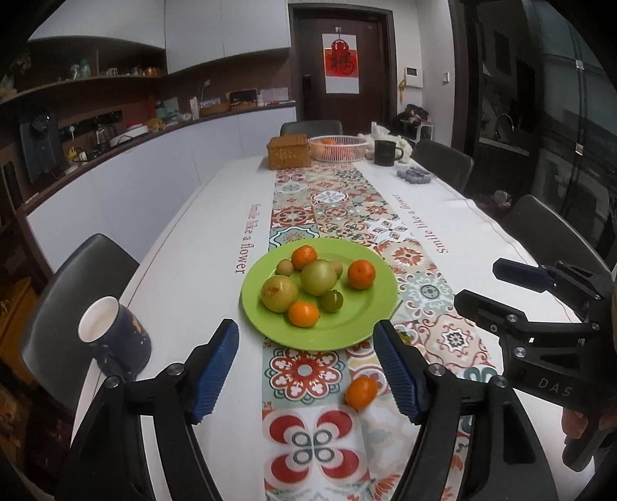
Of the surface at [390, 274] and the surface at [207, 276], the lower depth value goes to the surface at [390, 274].
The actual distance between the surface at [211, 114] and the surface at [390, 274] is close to 78.0in.
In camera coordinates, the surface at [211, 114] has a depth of 62.4in.
